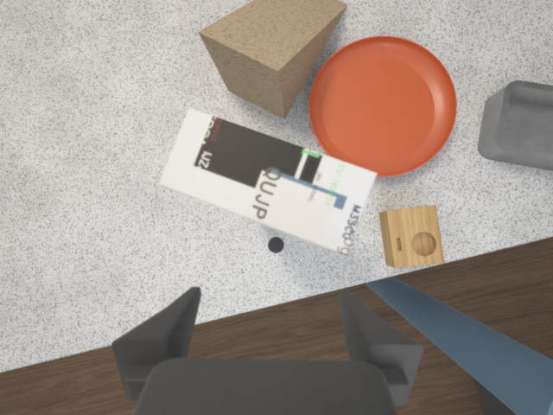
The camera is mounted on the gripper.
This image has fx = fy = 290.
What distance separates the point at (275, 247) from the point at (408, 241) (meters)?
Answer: 0.161
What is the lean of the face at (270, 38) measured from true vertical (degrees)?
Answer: 56
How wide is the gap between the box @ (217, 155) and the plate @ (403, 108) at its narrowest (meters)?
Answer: 0.057
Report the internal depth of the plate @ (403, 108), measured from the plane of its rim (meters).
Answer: 0.017
